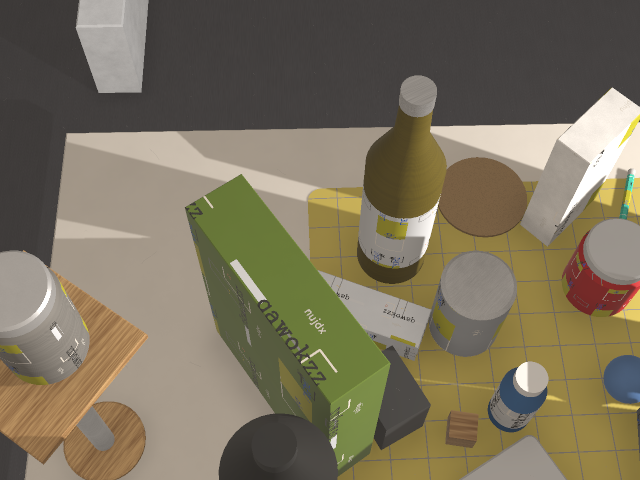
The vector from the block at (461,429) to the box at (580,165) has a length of 28.2 centimeters.
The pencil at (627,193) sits 103.4 centimeters from the camera.
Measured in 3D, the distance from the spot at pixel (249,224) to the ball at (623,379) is 42.8 centimeters.
